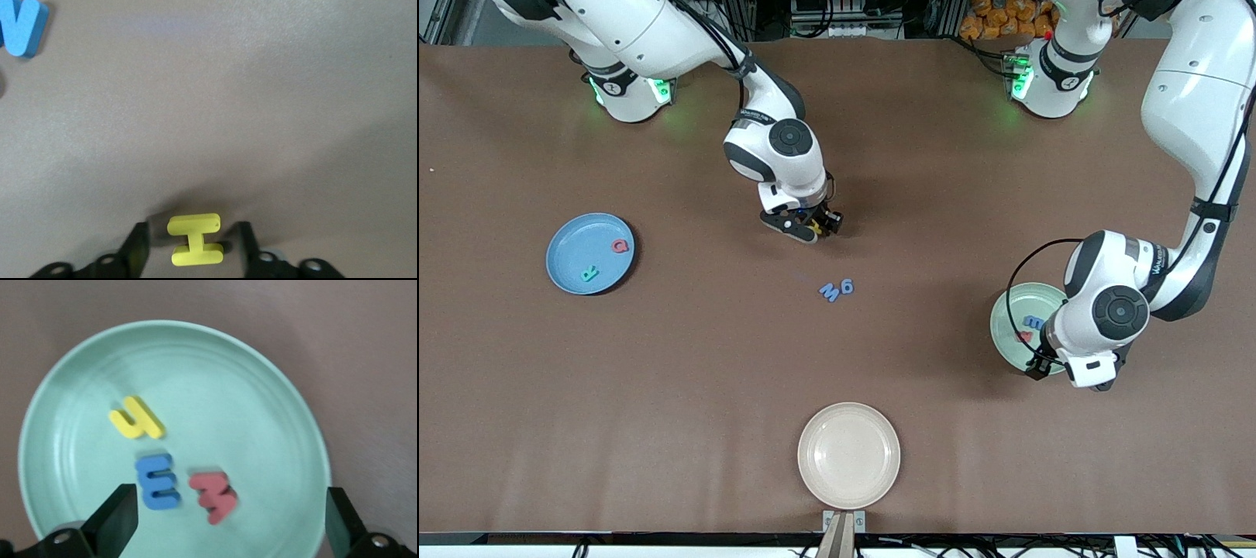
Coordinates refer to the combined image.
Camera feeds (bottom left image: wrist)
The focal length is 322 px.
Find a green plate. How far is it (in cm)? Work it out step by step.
Pixel: (233, 387)
Endpoints: (18, 448), (325, 448)
Size in the image = 325 - 18 = 307 px
True size ~ 19.4 cm
Distance = focal length * true size / size in the image = 322 * 19.4 / 307 = 20.3 cm
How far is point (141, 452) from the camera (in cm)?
22.1
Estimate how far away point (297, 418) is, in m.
0.193
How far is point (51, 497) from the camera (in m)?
0.220
